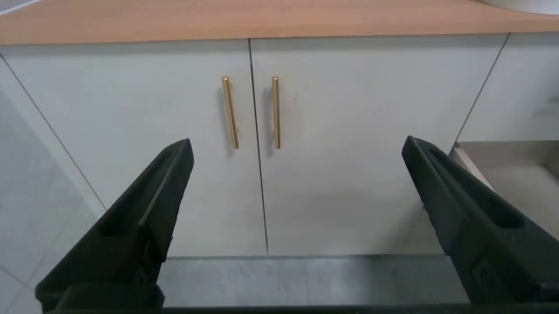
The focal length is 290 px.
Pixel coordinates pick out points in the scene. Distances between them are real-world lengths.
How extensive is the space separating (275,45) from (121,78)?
0.814 ft

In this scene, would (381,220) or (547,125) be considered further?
(381,220)

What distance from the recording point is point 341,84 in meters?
0.456

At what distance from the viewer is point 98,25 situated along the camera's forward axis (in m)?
0.391

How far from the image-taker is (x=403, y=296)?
83.8 centimetres

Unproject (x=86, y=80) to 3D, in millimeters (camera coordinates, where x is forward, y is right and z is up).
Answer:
(448, -307, 127)

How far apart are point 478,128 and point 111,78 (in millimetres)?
647

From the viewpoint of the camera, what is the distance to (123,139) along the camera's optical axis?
1.730ft

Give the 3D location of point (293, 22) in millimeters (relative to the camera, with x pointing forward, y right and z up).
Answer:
(386, 20, 189)

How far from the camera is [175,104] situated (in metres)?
0.477

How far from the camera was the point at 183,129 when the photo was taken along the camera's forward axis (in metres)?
0.511

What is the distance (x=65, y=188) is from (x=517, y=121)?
2.903 ft

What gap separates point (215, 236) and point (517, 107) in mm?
703

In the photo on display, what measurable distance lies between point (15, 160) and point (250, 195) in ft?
1.369

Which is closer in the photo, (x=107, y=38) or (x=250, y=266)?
(x=107, y=38)

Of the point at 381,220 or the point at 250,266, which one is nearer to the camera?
the point at 381,220

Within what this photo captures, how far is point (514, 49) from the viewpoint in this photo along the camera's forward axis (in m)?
0.421

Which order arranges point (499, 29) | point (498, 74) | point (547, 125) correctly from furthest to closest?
point (547, 125), point (498, 74), point (499, 29)

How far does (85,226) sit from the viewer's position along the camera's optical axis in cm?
64.2

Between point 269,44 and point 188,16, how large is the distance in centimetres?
12.2

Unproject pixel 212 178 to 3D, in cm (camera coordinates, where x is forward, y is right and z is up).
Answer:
(59.6, -13.7, -3.9)

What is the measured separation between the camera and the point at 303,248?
79.0 cm

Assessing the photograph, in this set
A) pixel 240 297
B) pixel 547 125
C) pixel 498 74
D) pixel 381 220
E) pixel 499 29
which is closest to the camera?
pixel 499 29
